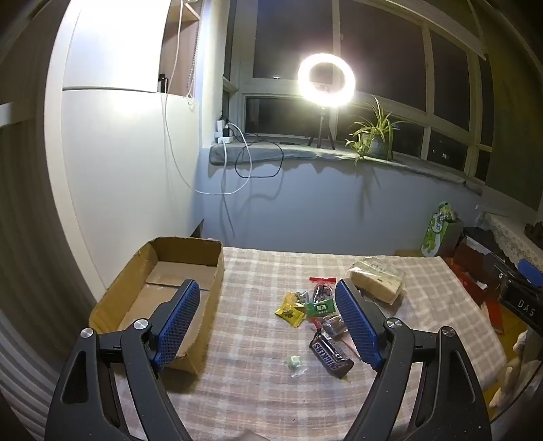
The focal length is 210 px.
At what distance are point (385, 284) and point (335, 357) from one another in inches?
7.08

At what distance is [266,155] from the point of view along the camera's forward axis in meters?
0.786

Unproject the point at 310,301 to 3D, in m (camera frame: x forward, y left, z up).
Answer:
(0.340, -0.073, -0.130)

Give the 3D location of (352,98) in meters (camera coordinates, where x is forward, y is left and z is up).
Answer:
(1.262, -0.637, 0.949)

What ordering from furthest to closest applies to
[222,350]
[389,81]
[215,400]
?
[389,81] > [222,350] > [215,400]

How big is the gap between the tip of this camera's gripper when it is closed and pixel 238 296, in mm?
256

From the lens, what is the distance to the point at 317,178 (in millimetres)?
815

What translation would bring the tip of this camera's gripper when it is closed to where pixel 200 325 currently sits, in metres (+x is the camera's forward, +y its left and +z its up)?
(0.096, 0.082, -0.089)

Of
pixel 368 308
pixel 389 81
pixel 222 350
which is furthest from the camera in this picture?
pixel 389 81

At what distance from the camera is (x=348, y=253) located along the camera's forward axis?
95.8cm

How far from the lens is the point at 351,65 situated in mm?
1144

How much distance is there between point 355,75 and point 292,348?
172.3 cm

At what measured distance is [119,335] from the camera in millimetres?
63

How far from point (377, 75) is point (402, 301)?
1665mm

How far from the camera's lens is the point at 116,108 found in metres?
0.290

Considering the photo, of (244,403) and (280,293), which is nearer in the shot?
(244,403)

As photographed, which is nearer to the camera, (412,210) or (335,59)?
(335,59)

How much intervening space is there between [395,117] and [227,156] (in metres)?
1.417

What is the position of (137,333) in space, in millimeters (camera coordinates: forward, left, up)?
(65, 53, -44)

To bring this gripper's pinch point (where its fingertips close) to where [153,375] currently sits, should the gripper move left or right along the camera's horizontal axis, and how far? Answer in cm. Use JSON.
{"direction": "left", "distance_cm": 3.7}

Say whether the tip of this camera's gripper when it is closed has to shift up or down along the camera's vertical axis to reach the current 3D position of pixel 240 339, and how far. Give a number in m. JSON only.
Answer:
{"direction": "down", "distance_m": 0.136}

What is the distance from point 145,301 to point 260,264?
25.2 centimetres

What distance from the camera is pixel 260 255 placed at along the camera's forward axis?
47.9 centimetres

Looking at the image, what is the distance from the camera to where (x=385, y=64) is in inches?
43.03

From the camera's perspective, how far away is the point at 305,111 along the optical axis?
137.8 centimetres

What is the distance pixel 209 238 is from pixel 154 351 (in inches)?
37.22

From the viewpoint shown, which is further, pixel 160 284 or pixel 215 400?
pixel 160 284
